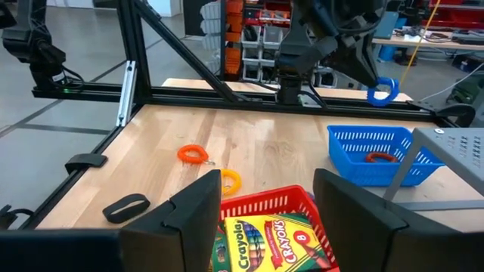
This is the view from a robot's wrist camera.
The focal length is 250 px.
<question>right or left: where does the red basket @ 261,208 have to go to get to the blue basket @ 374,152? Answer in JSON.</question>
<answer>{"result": "right"}</answer>
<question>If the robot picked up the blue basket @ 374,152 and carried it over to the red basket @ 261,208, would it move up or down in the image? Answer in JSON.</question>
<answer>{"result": "down"}</answer>
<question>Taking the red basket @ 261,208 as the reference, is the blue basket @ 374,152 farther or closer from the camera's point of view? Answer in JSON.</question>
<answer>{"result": "farther"}</answer>
